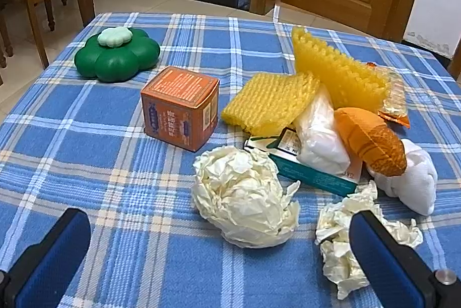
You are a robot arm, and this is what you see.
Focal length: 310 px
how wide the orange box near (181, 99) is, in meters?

0.065

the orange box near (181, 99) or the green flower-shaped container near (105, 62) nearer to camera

orange box

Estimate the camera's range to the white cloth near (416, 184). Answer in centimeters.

17.8

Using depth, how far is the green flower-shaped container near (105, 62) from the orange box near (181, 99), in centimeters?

12.6

